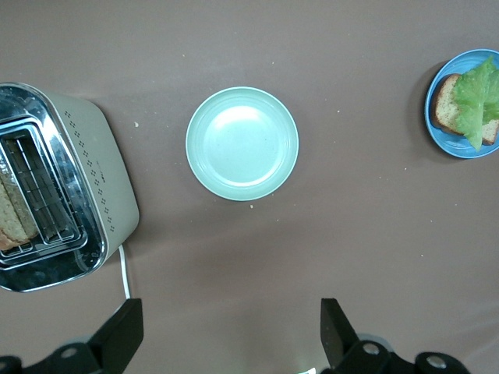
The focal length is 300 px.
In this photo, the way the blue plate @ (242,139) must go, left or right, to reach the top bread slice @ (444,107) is right.
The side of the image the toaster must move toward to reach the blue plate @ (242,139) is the right.
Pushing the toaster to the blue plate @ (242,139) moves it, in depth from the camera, farther
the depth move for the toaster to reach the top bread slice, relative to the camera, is farther
